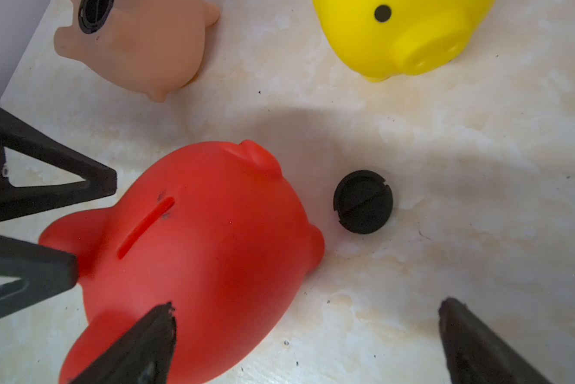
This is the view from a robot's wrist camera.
Poking the peach piggy bank so it drifts toward the loose black plug: right or left side, as the camera sees it?
Options: left | right
Answer: left
If a perception system reported the peach piggy bank's side relative to the gripper in the camera view with left and right swapped by a bug, which side would it report, right or left?
Options: left | right
Answer: right
Rejecting the object shown higher in the frame, which of the loose black plug or the peach piggy bank would be chosen?
Options: the peach piggy bank | the loose black plug
Answer: the loose black plug
